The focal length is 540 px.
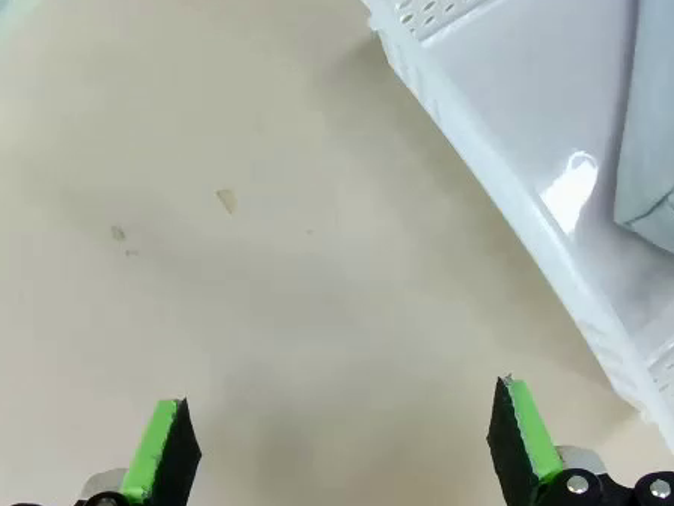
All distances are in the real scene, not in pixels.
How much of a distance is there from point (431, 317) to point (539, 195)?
0.077m

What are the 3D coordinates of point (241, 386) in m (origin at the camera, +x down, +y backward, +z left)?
(0.063, -0.249, 0.045)

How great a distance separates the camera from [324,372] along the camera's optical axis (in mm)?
246

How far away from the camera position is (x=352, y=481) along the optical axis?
0.782ft

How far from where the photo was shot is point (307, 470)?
0.792ft

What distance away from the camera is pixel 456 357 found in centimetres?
23.9

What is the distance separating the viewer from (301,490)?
0.240 metres

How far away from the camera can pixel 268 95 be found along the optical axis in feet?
0.869

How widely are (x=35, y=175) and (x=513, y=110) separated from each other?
0.261 metres

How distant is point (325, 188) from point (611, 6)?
18.5cm

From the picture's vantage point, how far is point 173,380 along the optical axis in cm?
25.4

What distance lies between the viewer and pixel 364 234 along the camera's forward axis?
9.88 inches

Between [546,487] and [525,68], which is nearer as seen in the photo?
[546,487]

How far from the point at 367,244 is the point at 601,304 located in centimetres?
11.3

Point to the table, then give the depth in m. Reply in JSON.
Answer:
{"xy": [268, 262], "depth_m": 0.255}

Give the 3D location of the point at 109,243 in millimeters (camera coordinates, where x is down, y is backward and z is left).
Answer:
(-5, -266, 119)

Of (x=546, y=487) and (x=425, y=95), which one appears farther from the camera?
(x=425, y=95)

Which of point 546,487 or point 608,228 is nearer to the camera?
point 546,487
